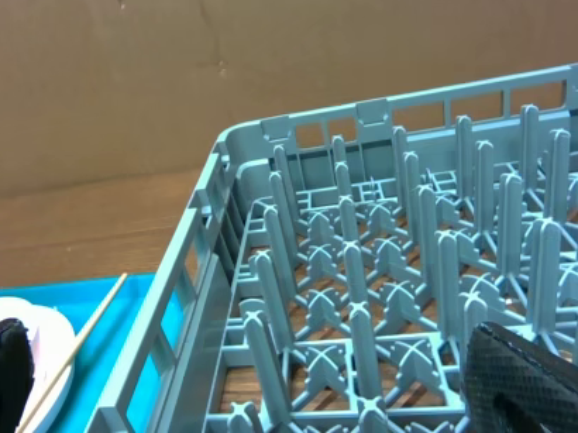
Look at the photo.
Where is the stick left-right relative to the gripper fingers, and how far? Roughly is fine.
118 millimeters to the left

What lateral offset separates the grey dish rack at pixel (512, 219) from the gripper's fingertips? Roughly is fine.
175 millimeters to the right

What is the remaining forward travel for the fingers to reach the grey dish rack? Roughly is fine.
193 millimeters

Quick one: lateral offset from the jaws to the teal tray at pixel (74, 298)? Roughly is fine.
165 millimeters to the left

What advance is still needed to bring the fingertips level with the teal tray? Roughly is fine.
271 millimeters

